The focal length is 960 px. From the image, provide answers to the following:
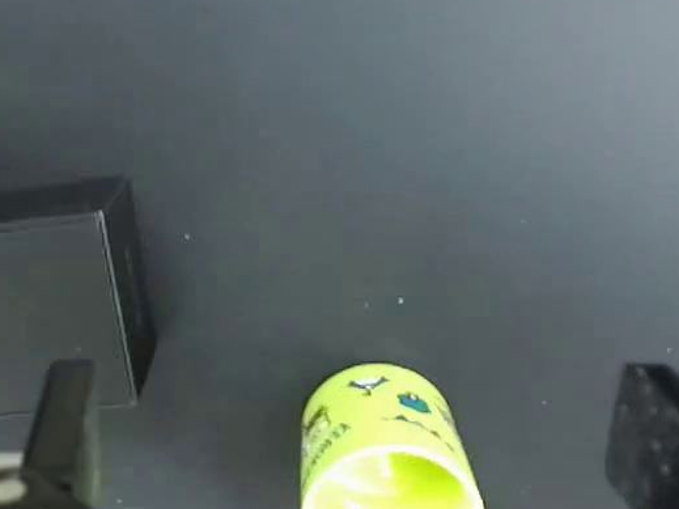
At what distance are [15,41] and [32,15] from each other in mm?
17

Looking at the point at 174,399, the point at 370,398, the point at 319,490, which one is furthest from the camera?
the point at 174,399

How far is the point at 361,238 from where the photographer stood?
52.6cm

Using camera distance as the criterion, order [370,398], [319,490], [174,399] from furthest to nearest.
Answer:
[174,399] > [370,398] > [319,490]

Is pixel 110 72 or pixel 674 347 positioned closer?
pixel 110 72

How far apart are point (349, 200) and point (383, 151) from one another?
3.1 centimetres

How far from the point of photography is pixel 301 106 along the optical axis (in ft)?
1.647

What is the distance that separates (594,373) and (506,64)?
177 millimetres

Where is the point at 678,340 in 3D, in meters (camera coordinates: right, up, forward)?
(0.179, -0.047, 0.552)

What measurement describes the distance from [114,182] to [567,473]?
0.992ft

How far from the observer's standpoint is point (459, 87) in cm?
50.4

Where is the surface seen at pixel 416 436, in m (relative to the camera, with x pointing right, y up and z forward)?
(0.036, -0.088, 0.472)

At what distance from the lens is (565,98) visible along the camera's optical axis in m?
0.508

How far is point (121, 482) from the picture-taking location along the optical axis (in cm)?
56.2

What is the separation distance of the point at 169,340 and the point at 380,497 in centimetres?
14.5

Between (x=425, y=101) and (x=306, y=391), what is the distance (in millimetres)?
175

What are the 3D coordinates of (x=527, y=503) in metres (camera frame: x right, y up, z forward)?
(0.106, -0.144, 0.574)

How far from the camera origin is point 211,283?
530 mm

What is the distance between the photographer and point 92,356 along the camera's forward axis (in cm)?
45.8

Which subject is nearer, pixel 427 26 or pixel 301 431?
pixel 427 26

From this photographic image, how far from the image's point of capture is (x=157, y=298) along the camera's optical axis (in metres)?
0.532

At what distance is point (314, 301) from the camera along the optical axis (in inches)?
21.08
